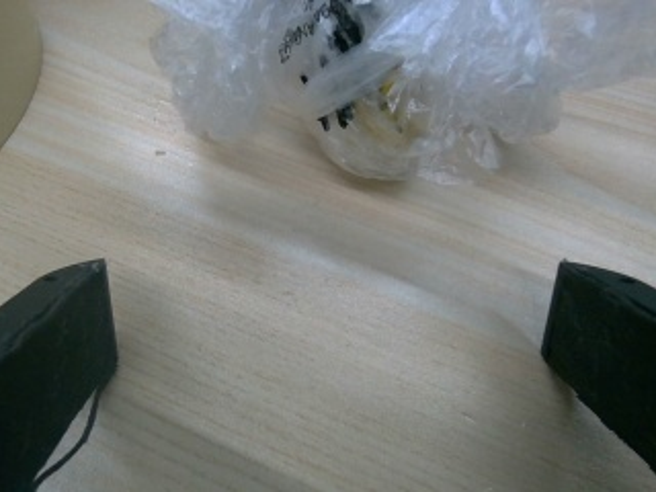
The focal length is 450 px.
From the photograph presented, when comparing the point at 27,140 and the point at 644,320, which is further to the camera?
the point at 27,140

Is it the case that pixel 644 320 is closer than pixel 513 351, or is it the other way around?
pixel 644 320

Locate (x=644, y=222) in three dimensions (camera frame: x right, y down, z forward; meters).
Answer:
(0.080, -0.006, 0.120)

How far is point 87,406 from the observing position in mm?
88

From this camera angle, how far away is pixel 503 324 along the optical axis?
105mm

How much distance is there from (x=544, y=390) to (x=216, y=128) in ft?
0.295

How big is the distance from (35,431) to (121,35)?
0.423ft

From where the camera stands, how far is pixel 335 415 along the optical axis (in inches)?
3.65

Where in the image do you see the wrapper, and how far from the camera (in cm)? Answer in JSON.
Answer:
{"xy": [386, 83], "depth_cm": 8.8}

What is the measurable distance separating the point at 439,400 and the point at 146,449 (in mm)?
61

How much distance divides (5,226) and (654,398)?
0.137 m

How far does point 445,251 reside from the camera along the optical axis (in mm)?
112

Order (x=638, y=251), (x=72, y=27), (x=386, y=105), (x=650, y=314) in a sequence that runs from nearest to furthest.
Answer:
(x=650, y=314) < (x=386, y=105) < (x=638, y=251) < (x=72, y=27)

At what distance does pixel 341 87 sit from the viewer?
0.091 metres

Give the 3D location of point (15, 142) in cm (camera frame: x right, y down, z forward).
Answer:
(-8.9, -2.9, 11.8)

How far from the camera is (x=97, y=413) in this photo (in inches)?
3.49

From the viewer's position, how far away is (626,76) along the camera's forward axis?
8.3 centimetres

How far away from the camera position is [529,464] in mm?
92
